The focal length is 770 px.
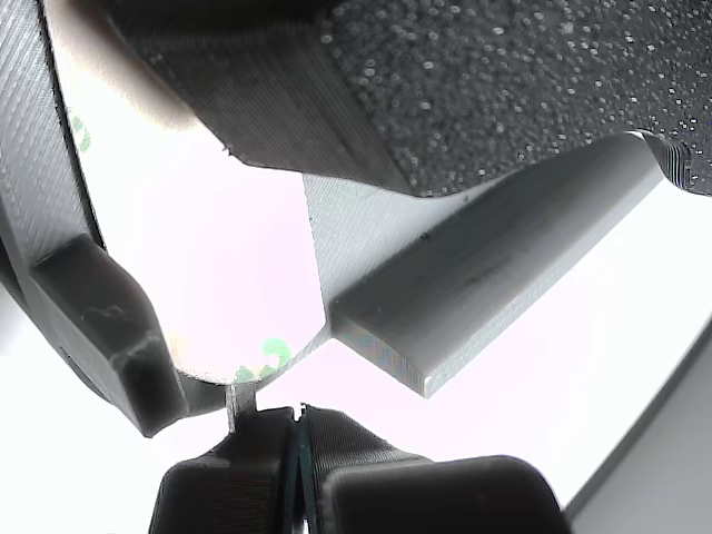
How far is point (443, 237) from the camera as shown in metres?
0.139

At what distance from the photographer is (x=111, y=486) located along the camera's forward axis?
0.186m

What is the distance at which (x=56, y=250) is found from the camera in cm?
8.2

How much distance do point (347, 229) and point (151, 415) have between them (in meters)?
0.055

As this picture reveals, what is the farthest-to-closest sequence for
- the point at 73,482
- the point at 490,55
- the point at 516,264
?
the point at 73,482 > the point at 516,264 > the point at 490,55

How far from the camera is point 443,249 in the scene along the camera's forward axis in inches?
5.39

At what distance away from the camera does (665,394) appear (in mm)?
763

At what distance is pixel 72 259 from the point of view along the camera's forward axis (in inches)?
3.15

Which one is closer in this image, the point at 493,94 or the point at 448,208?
the point at 493,94

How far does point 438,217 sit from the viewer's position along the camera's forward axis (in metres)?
0.141

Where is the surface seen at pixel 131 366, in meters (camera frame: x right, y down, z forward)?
(-0.023, 0.008, 0.070)

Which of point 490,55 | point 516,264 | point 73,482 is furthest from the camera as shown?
point 73,482

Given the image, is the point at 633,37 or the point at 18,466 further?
the point at 18,466

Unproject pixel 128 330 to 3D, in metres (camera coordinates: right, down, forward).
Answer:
(-0.023, 0.004, 0.071)

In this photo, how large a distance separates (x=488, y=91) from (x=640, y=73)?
0.016 metres

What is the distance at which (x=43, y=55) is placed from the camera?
7.0cm

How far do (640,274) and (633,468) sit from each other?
34.9 cm

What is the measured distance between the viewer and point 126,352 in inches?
2.74

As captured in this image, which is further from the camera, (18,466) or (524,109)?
(18,466)

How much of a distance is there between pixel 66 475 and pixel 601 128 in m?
0.153

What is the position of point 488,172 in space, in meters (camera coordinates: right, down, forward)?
(0.012, -0.011, 0.074)

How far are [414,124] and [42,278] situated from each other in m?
0.045
